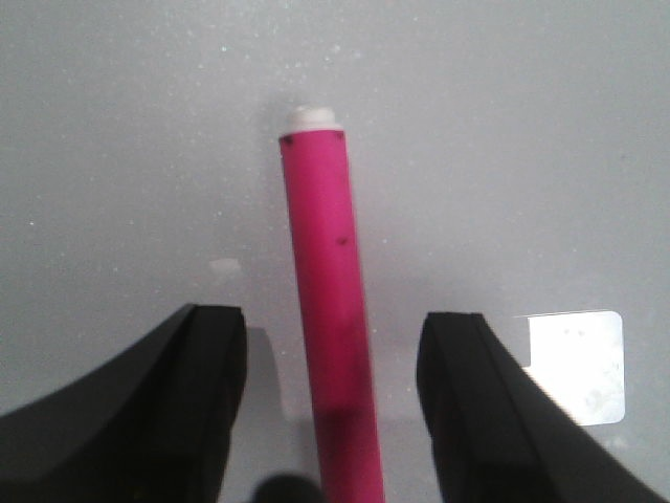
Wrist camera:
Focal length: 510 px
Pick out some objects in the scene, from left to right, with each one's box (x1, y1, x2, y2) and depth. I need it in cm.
1. pink marker: [280, 108, 384, 503]; 11.2 cm
2. white square sticker: [524, 311, 625, 425]; 13.3 cm

